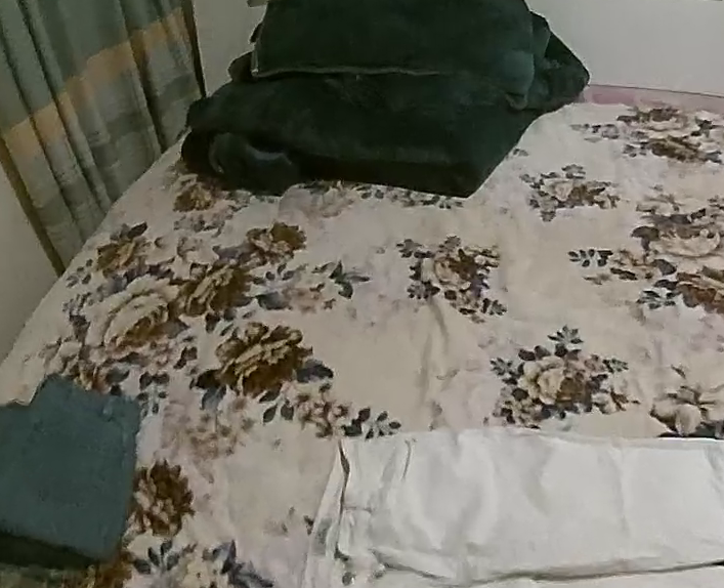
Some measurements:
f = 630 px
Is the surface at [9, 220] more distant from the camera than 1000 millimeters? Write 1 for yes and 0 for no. 1
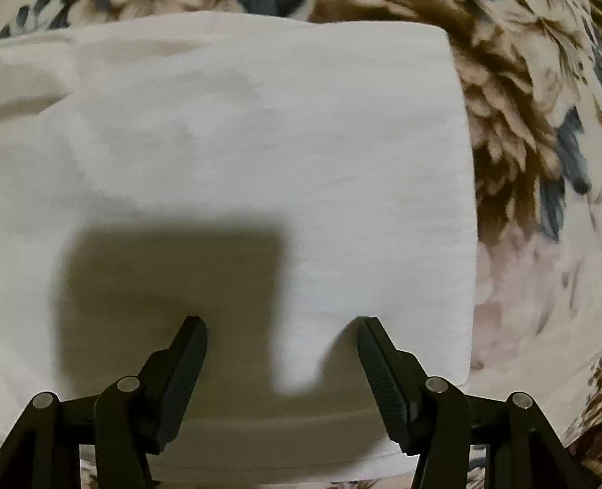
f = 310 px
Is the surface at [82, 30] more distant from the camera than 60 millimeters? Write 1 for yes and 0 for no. 1
